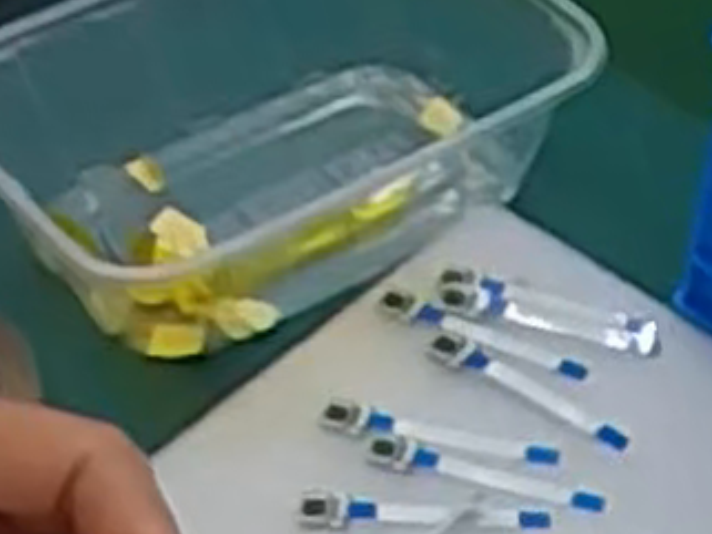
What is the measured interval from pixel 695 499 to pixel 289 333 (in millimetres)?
127

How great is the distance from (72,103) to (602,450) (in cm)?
20.2

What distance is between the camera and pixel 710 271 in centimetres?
46.3

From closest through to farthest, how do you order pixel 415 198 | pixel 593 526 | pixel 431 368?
pixel 593 526 < pixel 431 368 < pixel 415 198

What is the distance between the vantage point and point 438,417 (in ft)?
1.471

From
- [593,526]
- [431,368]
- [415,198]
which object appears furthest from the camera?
[415,198]

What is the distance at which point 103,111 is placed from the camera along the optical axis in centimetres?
54.2

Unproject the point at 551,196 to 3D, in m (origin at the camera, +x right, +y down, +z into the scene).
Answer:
(0.062, -0.023, 0.558)

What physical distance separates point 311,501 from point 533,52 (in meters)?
0.172

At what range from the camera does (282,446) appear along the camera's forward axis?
0.445 meters

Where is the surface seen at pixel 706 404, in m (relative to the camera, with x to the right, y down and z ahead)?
(0.091, 0.035, 0.449)

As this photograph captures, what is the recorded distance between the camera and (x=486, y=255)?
48.7 cm

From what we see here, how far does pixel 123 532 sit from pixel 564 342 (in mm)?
168

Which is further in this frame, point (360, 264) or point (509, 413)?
point (360, 264)

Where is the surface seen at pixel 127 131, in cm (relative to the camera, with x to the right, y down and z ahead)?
(-6.8, -4.0, 54.4)

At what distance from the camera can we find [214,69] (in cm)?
56.1

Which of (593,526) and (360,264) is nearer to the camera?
(593,526)

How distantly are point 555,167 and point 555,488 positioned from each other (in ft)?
0.515

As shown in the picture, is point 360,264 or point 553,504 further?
point 360,264

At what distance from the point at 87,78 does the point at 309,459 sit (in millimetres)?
161

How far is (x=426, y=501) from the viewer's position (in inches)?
16.82

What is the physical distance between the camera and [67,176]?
0.544 m

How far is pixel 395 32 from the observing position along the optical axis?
567mm
